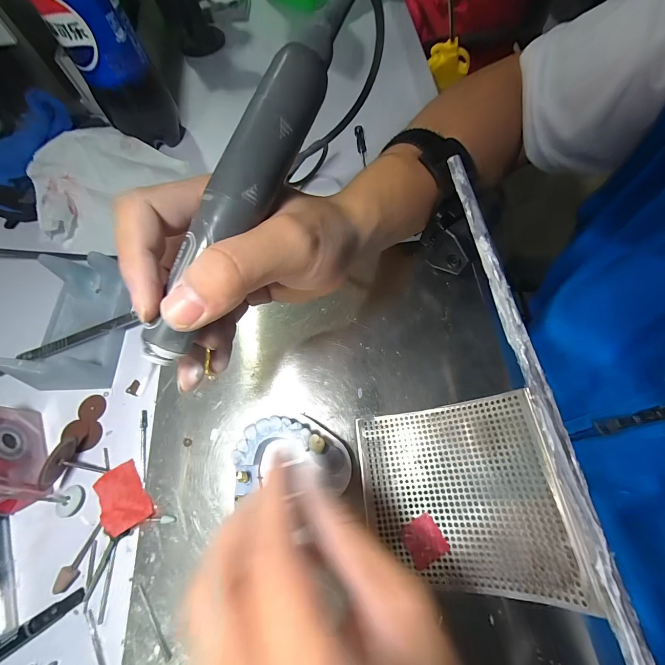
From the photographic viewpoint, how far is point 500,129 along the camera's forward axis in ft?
0.782

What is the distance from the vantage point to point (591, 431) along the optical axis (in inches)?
9.14

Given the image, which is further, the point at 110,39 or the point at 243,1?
the point at 243,1

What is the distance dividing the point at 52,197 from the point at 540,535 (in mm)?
465

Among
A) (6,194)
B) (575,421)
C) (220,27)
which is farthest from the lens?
(220,27)

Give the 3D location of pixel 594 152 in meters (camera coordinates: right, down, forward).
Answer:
(0.188, -0.129, 0.222)

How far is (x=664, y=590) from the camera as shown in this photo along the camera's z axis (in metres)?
0.186

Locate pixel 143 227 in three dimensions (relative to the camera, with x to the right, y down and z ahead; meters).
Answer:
(-0.077, -0.043, 0.126)

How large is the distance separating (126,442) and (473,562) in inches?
9.45

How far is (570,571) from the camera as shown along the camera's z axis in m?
0.141

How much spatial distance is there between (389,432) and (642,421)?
0.167m

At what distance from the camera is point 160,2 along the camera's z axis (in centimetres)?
40.6

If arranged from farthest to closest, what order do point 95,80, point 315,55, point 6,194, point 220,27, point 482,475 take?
point 220,27
point 6,194
point 95,80
point 482,475
point 315,55

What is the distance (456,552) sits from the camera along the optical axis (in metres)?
0.176

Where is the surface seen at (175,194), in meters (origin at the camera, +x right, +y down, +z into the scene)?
(-0.069, -0.061, 0.136)

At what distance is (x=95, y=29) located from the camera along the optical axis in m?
0.249

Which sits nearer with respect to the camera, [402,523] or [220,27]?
[402,523]

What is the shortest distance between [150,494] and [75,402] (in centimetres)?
9.8

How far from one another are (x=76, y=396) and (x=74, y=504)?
7.7 centimetres

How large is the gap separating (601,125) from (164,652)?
1.414 ft

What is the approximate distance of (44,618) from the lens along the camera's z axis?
0.604 feet

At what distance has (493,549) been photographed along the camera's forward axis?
16.7 cm

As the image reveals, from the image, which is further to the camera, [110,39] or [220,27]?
[220,27]
